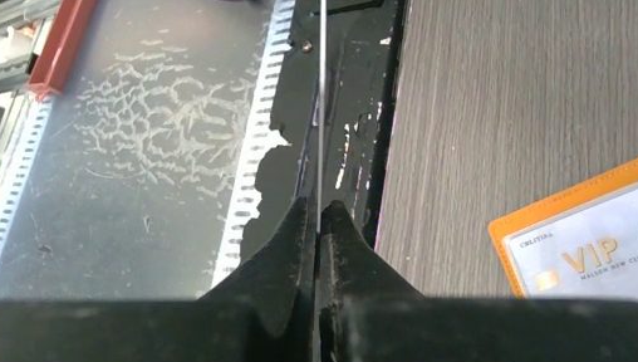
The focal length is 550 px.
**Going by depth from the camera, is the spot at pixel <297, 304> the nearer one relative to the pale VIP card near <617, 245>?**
Yep

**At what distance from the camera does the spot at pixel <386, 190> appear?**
Around 36.8 centimeters

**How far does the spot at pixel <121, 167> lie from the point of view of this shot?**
Around 54.2 centimeters

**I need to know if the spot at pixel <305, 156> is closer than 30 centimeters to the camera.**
Nope

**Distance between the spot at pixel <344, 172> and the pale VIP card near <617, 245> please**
Around 18.2 centimeters

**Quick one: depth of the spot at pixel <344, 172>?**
Around 39.2 centimeters

